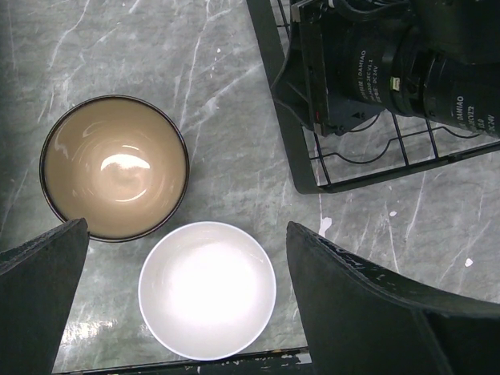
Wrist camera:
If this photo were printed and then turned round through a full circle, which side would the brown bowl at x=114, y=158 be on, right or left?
Left
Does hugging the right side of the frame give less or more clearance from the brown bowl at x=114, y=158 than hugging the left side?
More
